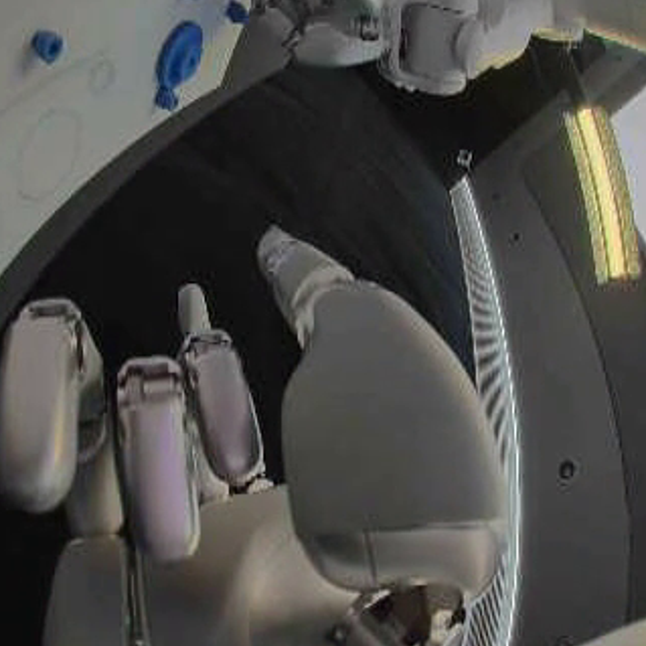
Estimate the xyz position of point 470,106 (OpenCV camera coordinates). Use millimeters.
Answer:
(1415, -1564, 2070)

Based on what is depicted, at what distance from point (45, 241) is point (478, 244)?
2388mm

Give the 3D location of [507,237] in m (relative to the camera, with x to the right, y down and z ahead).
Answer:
(1.372, -0.495, 1.771)

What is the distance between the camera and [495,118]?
2.09 metres

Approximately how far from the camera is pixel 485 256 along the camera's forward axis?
1.88 m

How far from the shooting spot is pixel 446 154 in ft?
7.82

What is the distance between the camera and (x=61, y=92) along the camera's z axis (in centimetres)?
10.1

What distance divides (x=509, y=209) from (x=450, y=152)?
0.82 metres

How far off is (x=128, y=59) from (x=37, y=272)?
0.19 metres

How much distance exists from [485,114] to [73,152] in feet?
9.77

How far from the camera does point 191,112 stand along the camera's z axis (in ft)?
1.12

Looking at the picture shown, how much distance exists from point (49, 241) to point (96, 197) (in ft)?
0.24

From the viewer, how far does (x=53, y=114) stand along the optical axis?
0.343 ft

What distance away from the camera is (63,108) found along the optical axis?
0.365 feet

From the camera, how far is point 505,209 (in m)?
1.89

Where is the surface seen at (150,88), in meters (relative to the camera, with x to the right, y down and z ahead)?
(-0.163, -0.194, 0.200)

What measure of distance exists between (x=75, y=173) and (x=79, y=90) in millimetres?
72

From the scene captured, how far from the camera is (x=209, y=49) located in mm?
253
